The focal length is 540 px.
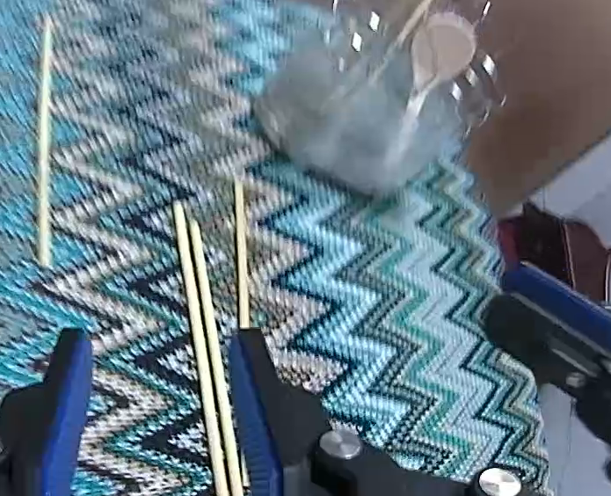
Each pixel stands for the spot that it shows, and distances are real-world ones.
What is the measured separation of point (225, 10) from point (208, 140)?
0.513 ft

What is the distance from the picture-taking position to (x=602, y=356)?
0.160 metres

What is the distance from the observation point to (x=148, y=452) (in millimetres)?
244

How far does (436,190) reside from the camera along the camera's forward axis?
0.510m

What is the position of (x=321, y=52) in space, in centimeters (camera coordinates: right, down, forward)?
(1.4, -12.6, 33.8)

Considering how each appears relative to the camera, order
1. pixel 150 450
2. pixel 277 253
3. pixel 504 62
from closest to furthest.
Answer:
pixel 150 450 < pixel 277 253 < pixel 504 62

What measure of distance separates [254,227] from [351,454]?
277 millimetres

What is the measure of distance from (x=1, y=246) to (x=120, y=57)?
0.570ft

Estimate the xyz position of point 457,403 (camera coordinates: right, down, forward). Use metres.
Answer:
(0.122, 0.119, 0.397)

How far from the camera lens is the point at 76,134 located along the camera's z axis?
0.978 feet

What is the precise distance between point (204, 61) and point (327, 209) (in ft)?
0.486

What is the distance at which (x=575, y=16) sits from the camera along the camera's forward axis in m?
0.937

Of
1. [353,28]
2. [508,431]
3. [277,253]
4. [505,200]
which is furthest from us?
[505,200]

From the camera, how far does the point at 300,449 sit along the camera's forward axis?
0.082 m

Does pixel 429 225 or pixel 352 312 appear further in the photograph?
pixel 429 225

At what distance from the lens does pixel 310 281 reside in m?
0.360

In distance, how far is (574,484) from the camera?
718mm

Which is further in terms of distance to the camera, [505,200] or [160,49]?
[505,200]

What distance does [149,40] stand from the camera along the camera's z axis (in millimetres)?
371

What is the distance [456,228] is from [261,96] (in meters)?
0.230

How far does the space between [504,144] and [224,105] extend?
3.169 feet

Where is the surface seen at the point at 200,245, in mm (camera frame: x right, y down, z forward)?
(-61, -1, 313)

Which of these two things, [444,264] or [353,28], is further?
[444,264]
